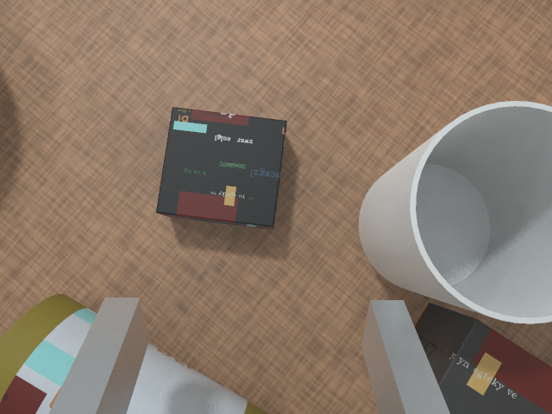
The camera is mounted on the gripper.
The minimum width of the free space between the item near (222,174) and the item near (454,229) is 4.8 centimeters.
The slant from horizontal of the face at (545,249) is 90 degrees.
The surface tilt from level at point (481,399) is 0 degrees.
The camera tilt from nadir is 6 degrees.
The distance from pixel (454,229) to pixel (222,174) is 13.5 centimeters.
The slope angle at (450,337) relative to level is 90 degrees.
